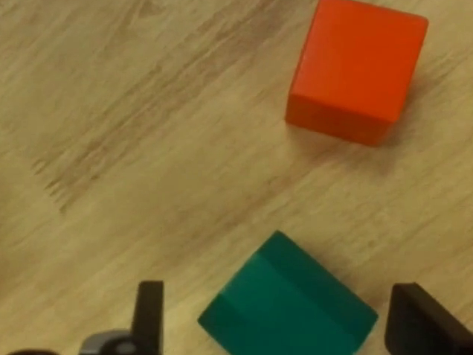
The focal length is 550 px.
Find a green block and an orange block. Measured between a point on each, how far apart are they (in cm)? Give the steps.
Green block: pixel (288, 320), depth ≈ 14.7 cm
Orange block: pixel (367, 37), depth ≈ 15.8 cm
Offset in the image plane ≈ 8.4 cm
Depth offset = 15.8 - 14.7 = 1.1 cm
Distance = √(offset in the image plane² + depth offset²) = √(8.4² + 1.1²) = 8.5 cm
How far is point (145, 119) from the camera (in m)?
0.196
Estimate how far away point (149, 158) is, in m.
0.195
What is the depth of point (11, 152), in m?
0.203
